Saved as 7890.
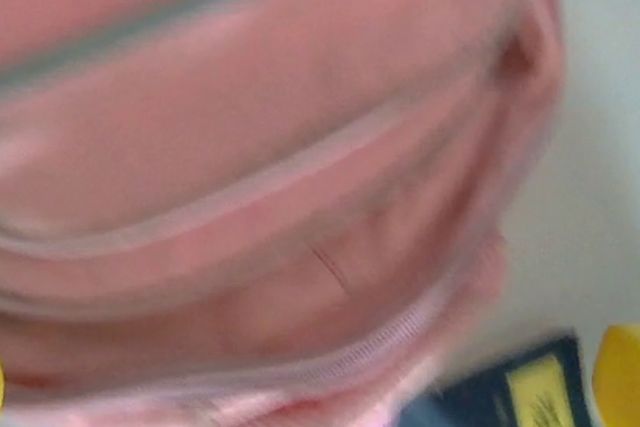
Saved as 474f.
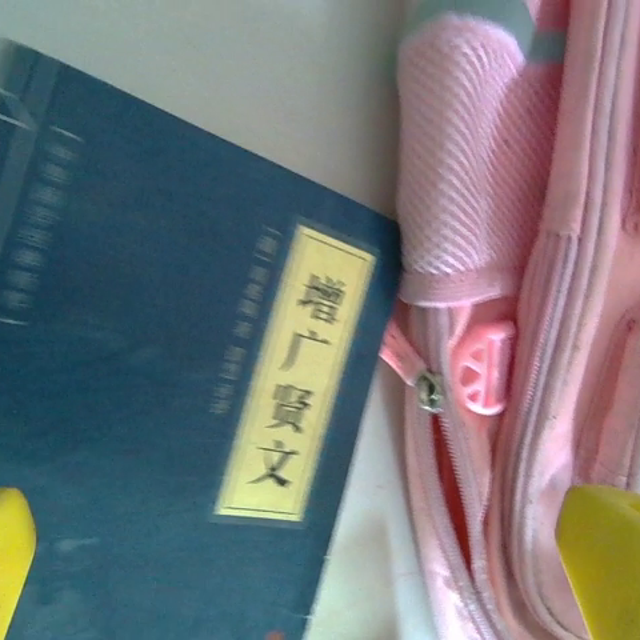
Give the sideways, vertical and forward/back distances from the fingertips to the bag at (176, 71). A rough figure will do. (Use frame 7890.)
0.03 m to the left, 0.01 m up, 0.09 m forward.
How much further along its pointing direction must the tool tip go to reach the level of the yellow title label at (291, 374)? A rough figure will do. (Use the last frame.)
Approx. 0.07 m.
